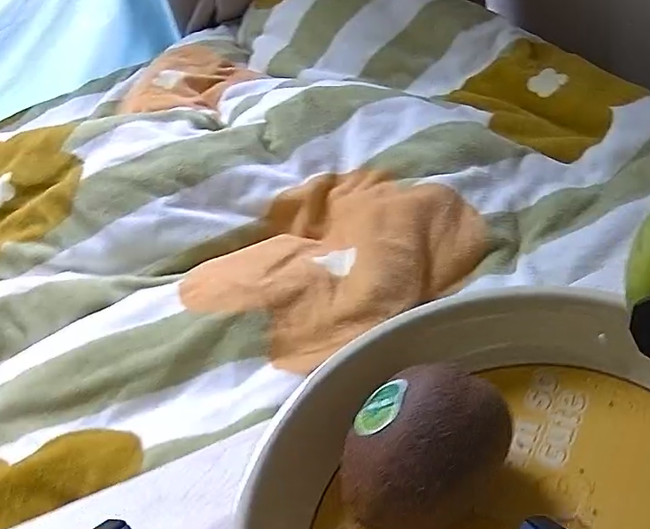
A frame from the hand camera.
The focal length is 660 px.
Question: If you measured from the camera, would the point at (140,237) or the point at (31,16) be closer?
Answer: The point at (140,237) is the nearer one.

Question: Taking the point at (134,342) as the closer one, how much farther is the point at (379,81), in centimetres?
Answer: Close to 35.2 cm.

Question: closest to cam between the point at (204,405) and the point at (31,66)?
Answer: The point at (204,405), by the look of it.

Question: What's the depth to the point at (613,260), in centimetres?
Answer: Close to 53.7 cm.

Question: How much is the distance from the point at (140,237) to the point at (134,342), in centimetres?
Answer: About 15.7 cm, straight-line.

